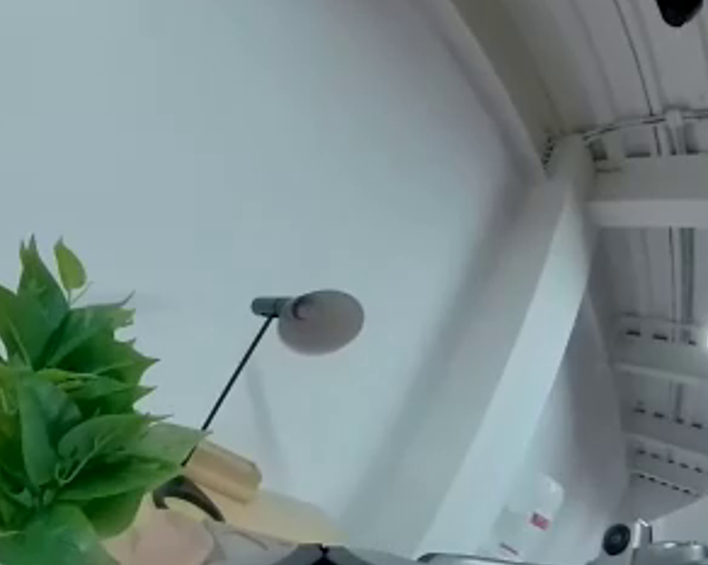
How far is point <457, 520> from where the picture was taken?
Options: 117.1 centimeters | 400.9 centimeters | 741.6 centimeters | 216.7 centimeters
117.1 centimeters
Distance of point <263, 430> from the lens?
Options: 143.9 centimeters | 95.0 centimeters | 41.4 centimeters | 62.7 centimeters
95.0 centimeters
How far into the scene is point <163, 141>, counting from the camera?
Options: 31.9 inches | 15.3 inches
31.9 inches
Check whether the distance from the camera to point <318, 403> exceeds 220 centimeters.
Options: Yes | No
No
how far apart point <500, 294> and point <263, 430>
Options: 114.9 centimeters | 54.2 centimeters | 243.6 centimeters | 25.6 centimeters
114.9 centimeters
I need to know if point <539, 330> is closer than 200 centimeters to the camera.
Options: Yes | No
Yes
